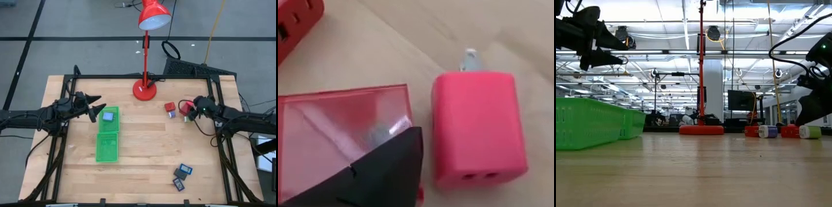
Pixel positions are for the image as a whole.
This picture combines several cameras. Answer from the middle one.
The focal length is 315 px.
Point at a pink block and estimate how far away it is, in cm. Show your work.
Location: (475, 132)
Endpoints: (432, 120), (520, 116)
Apparent size = sqrt((520 - 432)^2 + (120 - 116)^2) = 88 px
Actual size ≈ 3.2 cm
Distance from the camera = focal length * actual size / apparent size = 315 * 3.2 / 88 = 11.5 cm
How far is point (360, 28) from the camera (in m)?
0.157
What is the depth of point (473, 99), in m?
0.116
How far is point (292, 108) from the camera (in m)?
0.109
